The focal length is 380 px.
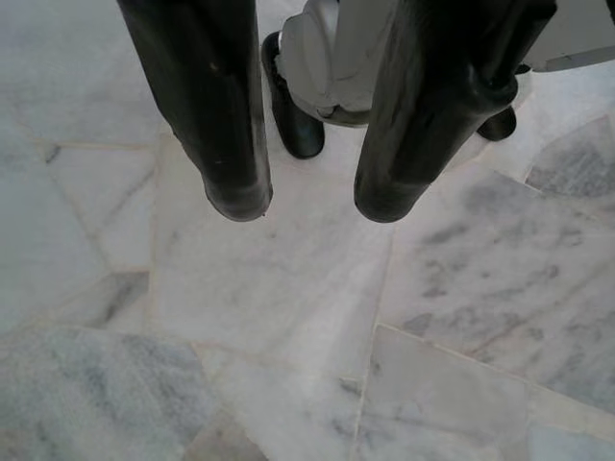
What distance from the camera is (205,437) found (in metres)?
0.629

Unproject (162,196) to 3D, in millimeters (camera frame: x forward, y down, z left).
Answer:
(594, -52, 232)

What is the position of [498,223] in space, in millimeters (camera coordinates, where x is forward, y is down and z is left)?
(656, -10, -325)

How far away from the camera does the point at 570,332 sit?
68.6 centimetres

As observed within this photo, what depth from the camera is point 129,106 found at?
0.577 meters

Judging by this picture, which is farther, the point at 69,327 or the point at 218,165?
the point at 69,327

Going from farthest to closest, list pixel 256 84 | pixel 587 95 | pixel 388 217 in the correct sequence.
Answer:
pixel 587 95, pixel 388 217, pixel 256 84

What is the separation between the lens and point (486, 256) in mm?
658

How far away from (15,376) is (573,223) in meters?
0.966

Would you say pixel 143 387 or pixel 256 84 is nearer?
pixel 256 84

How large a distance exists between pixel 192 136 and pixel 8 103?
67.7 cm

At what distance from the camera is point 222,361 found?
0.623 metres

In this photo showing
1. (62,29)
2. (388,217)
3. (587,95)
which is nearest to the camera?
(388,217)

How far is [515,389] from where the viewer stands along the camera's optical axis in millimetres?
683

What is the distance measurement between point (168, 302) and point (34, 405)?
268mm

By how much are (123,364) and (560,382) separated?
76.6 centimetres

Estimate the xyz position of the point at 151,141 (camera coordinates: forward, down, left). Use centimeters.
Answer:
(58.5, -13.6, 24.7)

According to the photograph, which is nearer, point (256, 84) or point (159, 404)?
point (256, 84)

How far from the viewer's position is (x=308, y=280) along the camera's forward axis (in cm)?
62.9

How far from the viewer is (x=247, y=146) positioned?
68 mm

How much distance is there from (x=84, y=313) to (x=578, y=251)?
847 mm

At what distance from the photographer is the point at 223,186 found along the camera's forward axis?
7.8 cm

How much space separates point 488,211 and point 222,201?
65.4cm
